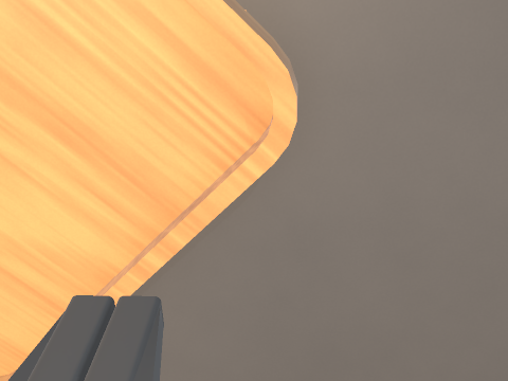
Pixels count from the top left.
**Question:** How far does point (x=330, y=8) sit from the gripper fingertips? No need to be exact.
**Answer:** 10 centimetres

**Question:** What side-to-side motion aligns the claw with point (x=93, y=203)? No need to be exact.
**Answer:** 4 centimetres left

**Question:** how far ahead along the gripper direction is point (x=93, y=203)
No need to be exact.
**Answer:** 9 centimetres

